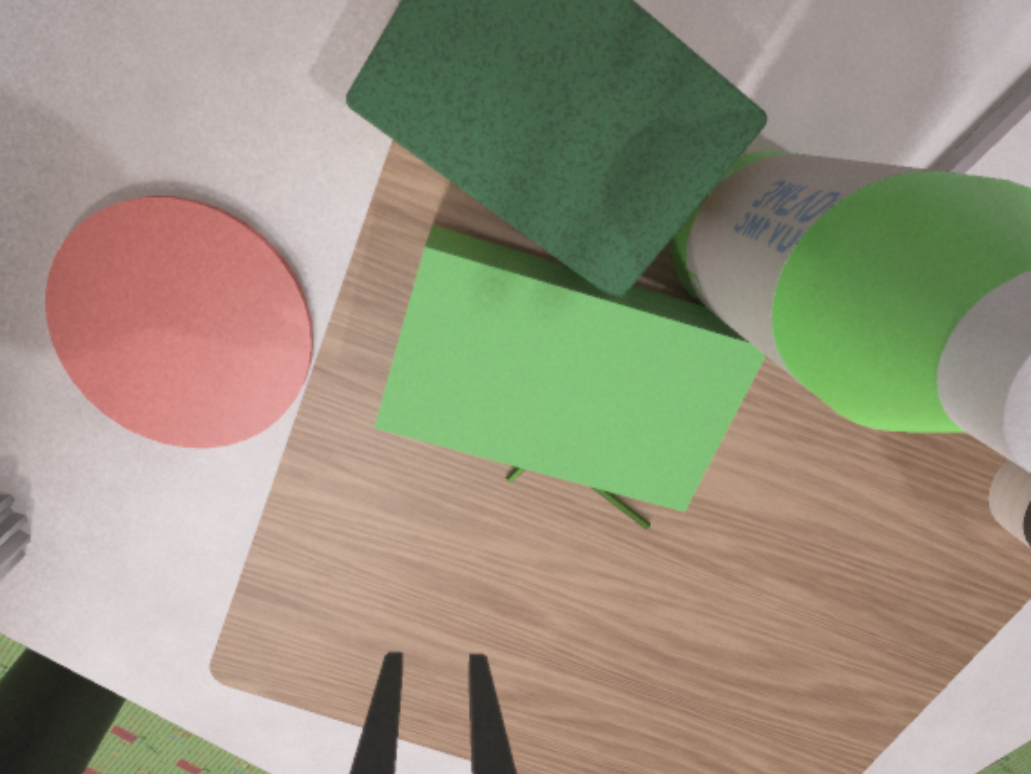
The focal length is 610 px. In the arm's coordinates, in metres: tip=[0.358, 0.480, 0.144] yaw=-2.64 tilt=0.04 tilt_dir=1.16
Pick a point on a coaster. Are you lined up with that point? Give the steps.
Coaster: at (180, 321)
Where the gripper would land: (448, 441)
Gap right in the image ≈ -0.090 m
Gap up in the image ≈ 0.024 m
Image right, in the arm's axes = (cos(yaw), sin(yaw)) = (cos(-2.64), sin(-2.64)) = (-0.877, -0.481)
Image up, in the arm's axes = (-sin(yaw), cos(yaw)) = (0.481, -0.877)
Move = gap right * image right + gap up * image up = -0.090 * (-0.877, -0.481) + 0.024 * (0.481, -0.877) = (0.090, 0.022) m
Goal = tip + move = (0.358, 0.480) + (0.090, 0.022) = (0.448, 0.502) m
Length of the move = sqrt(0.090^2 + 0.022^2) = 0.093 m
Lined up (within 0.02 m)? 0.093 >= 0.02, so no
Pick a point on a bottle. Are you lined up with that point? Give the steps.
Bottle: at (876, 289)
Where the gripper would land: (448, 441)
Gap right in the image ≈ 0.074 m
Gap up in the image ≈ 0.064 m
Image right, in the arm's axes = (cos(yaw), sin(yaw)) = (cos(-2.64), sin(-2.64)) = (-0.877, -0.481)
Image up, in the arm's axes = (-sin(yaw), cos(yaw)) = (0.481, -0.877)
Move = gap right * image right + gap up * image up = 0.074 * (-0.877, -0.481) + 0.064 * (0.481, -0.877) = (-0.034, -0.092) m
Goal = tip + move = (0.358, 0.480) + (-0.034, -0.092) = (0.324, 0.388) m
Length of the move = sqrt((-0.034)^2 + (-0.092)^2) = 0.098 m
Lined up (within 0.02 m)? 0.098 >= 0.02, so no
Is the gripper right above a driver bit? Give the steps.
Driver bit: at (990, 131)
Where the gripper would land: (448, 441)
Gap right in the image ≈ 0.151 m
Gap up in the image ≈ 0.090 m
Image right, in the arm's axes = (cos(yaw), sin(yaw)) = (cos(-2.64), sin(-2.64)) = (-0.877, -0.481)
Image up, in the arm's axes = (-sin(yaw), cos(yaw)) = (0.481, -0.877)
Move = gap right * image right + gap up * image up = 0.151 * (-0.877, -0.481) + 0.090 * (0.481, -0.877) = (-0.089, -0.152) m
Goal = tip + move = (0.358, 0.480) + (-0.089, -0.152) = (0.269, 0.328) m
Length of the move = sqrt((-0.089)^2 + (-0.152)^2) = 0.176 m
Lined up (within 0.02 m)? 0.176 >= 0.02, so no
